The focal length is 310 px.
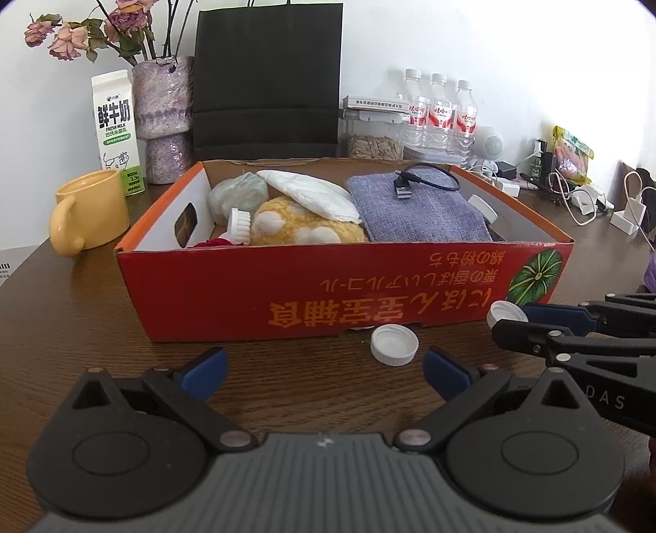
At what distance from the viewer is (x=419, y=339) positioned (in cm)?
19.6

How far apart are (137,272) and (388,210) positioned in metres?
0.183

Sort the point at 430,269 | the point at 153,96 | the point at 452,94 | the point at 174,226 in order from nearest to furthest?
the point at 430,269
the point at 174,226
the point at 153,96
the point at 452,94

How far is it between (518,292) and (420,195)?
0.112 m

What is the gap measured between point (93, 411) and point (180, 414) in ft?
0.081

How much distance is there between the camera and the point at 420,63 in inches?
20.34

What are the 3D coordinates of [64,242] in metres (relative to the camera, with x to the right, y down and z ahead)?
(-0.274, -0.033, 0.234)

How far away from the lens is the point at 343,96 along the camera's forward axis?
550 millimetres

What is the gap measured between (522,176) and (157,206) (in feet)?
2.623

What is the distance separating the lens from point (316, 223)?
0.716 feet

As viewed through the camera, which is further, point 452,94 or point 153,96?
point 452,94

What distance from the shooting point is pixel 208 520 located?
35mm

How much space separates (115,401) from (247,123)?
49.8cm

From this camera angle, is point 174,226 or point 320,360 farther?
point 174,226

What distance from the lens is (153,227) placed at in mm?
186

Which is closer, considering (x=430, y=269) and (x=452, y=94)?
(x=430, y=269)

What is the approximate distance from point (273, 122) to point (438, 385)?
0.483 meters

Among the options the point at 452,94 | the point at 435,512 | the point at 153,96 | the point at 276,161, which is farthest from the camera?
the point at 452,94

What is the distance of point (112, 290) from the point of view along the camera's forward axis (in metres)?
0.227

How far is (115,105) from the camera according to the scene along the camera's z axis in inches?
14.01

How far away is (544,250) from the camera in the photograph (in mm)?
181

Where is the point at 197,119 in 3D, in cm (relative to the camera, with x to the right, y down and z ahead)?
(-22.2, -26.6, 44.6)

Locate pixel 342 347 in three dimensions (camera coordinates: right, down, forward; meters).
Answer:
(0.010, 0.046, 0.190)
